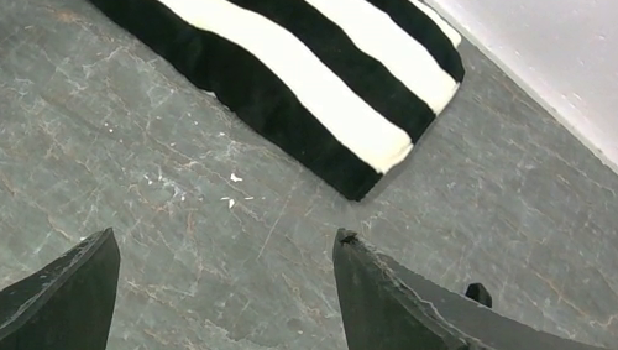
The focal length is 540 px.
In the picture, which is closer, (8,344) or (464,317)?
(8,344)

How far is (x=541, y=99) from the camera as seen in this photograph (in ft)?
2.14

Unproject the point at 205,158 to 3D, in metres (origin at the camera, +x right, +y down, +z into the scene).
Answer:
(-0.094, -0.014, 0.473)

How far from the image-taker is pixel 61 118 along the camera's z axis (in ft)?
1.46

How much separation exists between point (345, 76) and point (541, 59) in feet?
0.87

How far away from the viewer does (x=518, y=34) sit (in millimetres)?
655

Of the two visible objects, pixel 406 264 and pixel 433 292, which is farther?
pixel 406 264

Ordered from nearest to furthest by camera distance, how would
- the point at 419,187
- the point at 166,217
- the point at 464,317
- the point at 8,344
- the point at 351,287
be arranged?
the point at 8,344 < the point at 464,317 < the point at 351,287 < the point at 166,217 < the point at 419,187

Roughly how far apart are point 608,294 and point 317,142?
319mm

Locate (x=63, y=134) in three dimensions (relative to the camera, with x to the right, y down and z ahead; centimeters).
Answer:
(-21.3, -3.5, 43.7)

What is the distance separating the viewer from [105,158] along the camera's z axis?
17.34 inches

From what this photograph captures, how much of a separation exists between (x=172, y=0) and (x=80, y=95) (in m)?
0.13

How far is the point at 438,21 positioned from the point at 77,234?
0.42 m

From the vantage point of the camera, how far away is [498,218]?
0.55 m

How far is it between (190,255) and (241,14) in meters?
0.24

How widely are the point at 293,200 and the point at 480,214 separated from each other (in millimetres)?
190

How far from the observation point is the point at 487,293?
48.7cm

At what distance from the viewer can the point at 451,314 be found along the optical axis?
0.09 meters

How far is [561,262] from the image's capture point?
55.3 cm

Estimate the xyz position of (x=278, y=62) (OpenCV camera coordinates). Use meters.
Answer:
(-0.030, -0.103, 0.495)

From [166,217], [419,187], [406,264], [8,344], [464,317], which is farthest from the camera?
[419,187]

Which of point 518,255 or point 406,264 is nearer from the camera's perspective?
point 406,264

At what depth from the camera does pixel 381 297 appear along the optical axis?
0.354 ft
